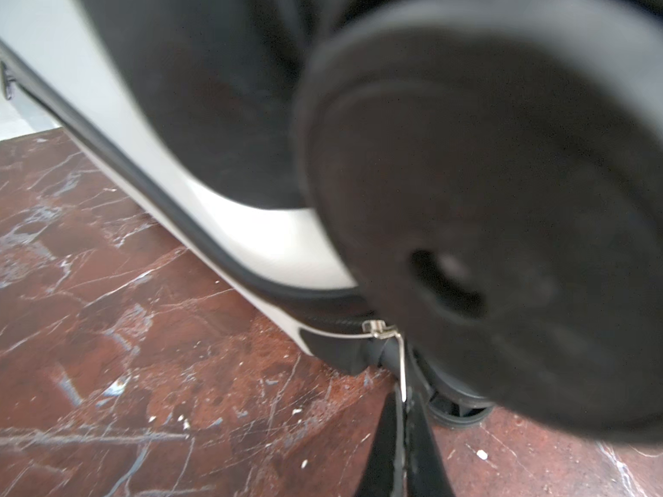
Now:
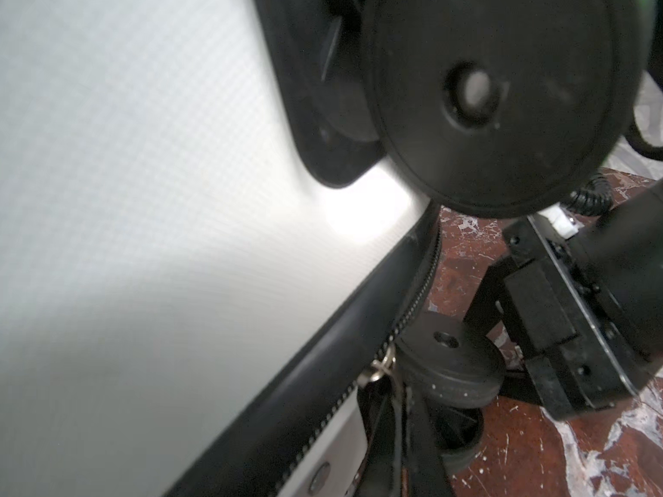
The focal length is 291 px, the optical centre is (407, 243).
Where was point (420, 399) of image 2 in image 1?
on the gripper
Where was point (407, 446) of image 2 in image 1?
on the gripper
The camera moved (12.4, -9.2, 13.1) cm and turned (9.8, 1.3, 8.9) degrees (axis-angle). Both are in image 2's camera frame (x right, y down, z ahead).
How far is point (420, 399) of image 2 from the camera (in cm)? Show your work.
In image 1: it moves with the camera, so can't triangulate
Depth by eye ≈ 8.8 cm
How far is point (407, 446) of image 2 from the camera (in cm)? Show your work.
In image 1: it moves with the camera, so can't triangulate
Depth by eye ≈ 7.0 cm
